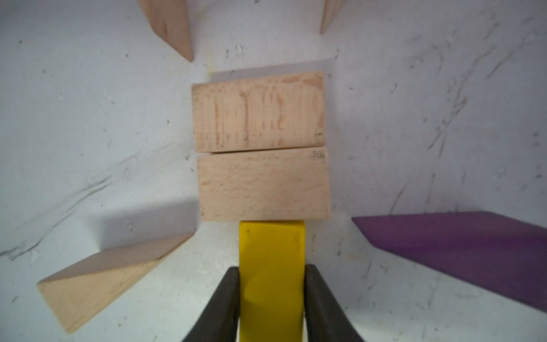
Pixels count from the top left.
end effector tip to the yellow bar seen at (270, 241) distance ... 1 in.
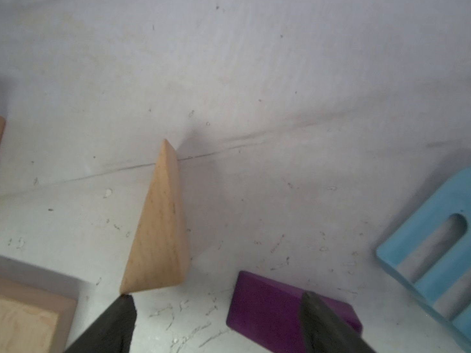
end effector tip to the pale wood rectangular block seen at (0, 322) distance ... 4 in.
